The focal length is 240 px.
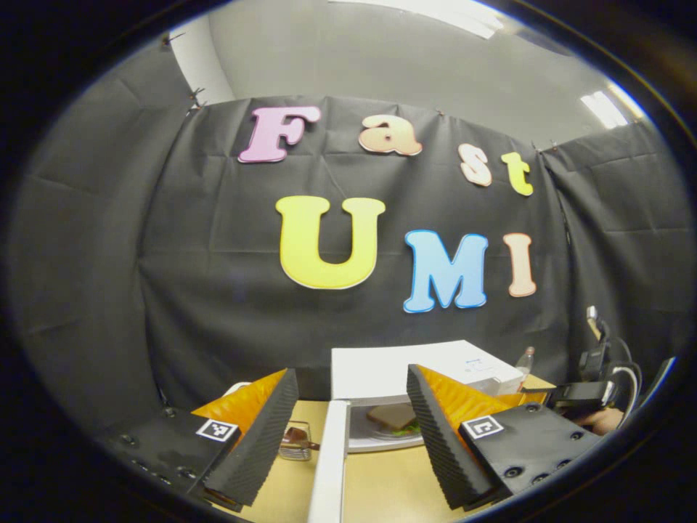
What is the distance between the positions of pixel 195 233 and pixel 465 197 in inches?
39.22

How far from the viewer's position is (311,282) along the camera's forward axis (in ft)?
2.24

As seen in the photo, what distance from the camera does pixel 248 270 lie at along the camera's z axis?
65.7 centimetres

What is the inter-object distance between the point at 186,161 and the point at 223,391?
0.98 metres

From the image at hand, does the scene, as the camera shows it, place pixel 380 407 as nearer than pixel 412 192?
Yes

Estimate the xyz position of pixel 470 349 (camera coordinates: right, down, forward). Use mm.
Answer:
(338, 274, 539)

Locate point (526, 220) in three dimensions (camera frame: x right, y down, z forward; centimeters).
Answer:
(85.1, -22.7, 85.4)

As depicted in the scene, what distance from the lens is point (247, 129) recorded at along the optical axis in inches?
28.80

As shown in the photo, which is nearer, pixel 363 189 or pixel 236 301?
pixel 236 301

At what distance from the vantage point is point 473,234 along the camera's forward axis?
0.80 metres

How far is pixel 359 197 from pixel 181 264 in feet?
2.12

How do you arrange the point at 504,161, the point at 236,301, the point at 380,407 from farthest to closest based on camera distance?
the point at 504,161 > the point at 236,301 > the point at 380,407

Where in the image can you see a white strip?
[328, 465]

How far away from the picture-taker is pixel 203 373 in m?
0.60

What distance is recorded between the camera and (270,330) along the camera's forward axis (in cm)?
64.3

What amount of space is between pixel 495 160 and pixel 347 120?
0.74 metres

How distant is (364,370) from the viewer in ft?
1.52

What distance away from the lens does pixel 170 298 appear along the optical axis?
592 millimetres
